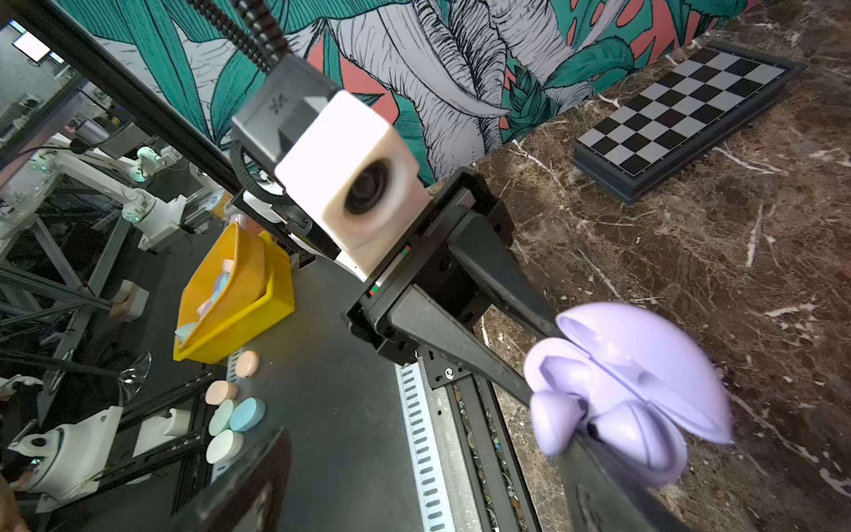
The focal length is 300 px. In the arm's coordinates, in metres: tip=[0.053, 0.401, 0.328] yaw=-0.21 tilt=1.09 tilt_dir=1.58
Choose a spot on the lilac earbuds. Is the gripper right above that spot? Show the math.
Lilac earbuds: pixel (630, 432)
Going straight down, the gripper lands at: (530, 475)
Error right in the image ≈ 0.058 m
Error up in the image ≈ 0.001 m
Image right, in the arm's axes = (cos(yaw), sin(yaw)) = (cos(-0.21), sin(-0.21)) = (0.978, -0.208)
Image up, in the arm's axes = (-sin(yaw), cos(yaw)) = (0.208, 0.978)
Move = error right * image right + error up * image up = 0.058 * (0.978, -0.208) + 0.001 * (0.208, 0.978) = (0.057, -0.011) m
New position = tip + move = (0.053, 0.401) + (0.057, -0.011) = (0.110, 0.390) m
Distance to move = sqrt(0.057^2 + (-0.011)^2) = 0.058 m
Lined up (within 0.02 m)? 0.058 >= 0.02, so no
